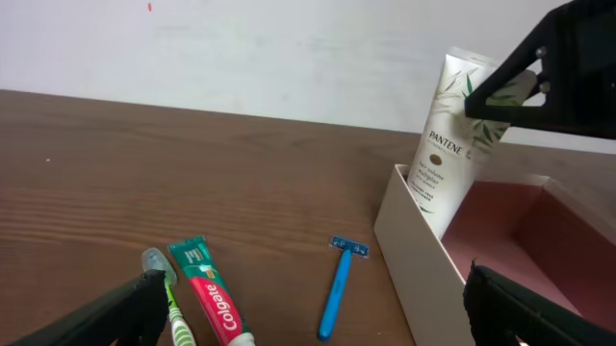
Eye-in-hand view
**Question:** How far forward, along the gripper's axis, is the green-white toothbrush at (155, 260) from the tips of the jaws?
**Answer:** Approx. 5.1 in.

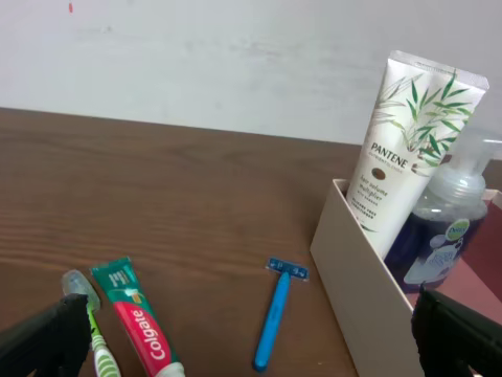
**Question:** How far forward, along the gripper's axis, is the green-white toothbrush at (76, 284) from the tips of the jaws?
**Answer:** Approx. 5.2 in.

